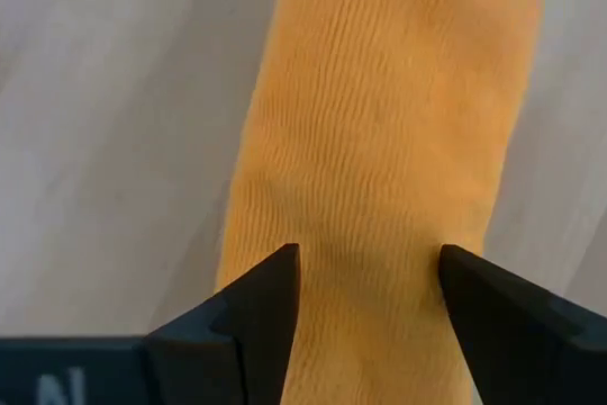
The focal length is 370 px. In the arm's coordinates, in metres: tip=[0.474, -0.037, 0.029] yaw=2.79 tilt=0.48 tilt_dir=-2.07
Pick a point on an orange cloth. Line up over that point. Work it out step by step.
Orange cloth: pixel (386, 192)
Where the gripper would land: (365, 265)
Gap right in the picture ≈ 0.006 m
Gap up in the picture ≈ 0.021 m
Picture right, in the arm's axes = (cos(yaw), sin(yaw)) = (cos(2.79), sin(2.79)) = (-0.939, 0.344)
Picture up, in the arm's axes = (-sin(yaw), cos(yaw)) = (-0.344, -0.939)
Move = gap right * picture right + gap up * picture up = 0.006 * (-0.939, 0.344) + 0.021 * (-0.344, -0.939) = (-0.013, -0.018) m
Target = tip + move = (0.474, -0.037) + (-0.013, -0.018) = (0.461, -0.055) m
Distance to move = sqrt((-0.013)^2 + (-0.018)^2) = 0.022 m
Already lined up (within 0.02 m)? 0.022 >= 0.02, so no
